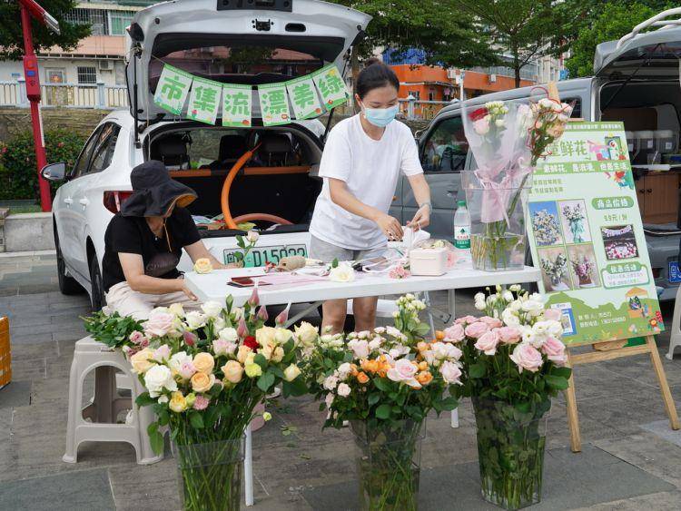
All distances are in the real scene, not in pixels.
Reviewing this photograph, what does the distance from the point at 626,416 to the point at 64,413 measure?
9.90 ft

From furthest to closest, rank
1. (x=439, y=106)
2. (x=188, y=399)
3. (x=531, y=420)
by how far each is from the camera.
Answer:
(x=439, y=106)
(x=531, y=420)
(x=188, y=399)

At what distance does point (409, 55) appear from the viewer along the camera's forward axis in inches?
1143

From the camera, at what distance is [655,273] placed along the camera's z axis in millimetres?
5770

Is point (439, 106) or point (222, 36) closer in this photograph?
point (222, 36)

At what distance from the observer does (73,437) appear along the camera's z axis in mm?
3551

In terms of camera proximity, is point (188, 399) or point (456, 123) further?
point (456, 123)

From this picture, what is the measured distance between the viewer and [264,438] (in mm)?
3828

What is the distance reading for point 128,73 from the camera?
487cm

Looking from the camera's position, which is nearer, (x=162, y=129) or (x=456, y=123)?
(x=162, y=129)

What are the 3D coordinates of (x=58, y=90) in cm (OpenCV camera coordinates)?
(-842, -493, 2314)

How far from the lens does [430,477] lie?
3328mm

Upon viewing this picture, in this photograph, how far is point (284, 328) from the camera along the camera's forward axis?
106 inches

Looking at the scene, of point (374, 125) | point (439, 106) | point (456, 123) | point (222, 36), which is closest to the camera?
point (374, 125)

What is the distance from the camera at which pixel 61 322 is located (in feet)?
21.5

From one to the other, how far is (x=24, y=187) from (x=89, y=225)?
12700 millimetres

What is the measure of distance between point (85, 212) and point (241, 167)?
4.09 feet

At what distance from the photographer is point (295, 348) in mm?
2660

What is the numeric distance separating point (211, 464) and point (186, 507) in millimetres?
183

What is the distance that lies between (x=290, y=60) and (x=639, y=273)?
8.96ft

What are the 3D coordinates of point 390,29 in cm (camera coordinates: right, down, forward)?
(168, -754, 2586)

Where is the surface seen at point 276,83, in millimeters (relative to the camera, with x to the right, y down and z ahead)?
(-437, -1178, 5293)

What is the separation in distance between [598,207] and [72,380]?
2.66m
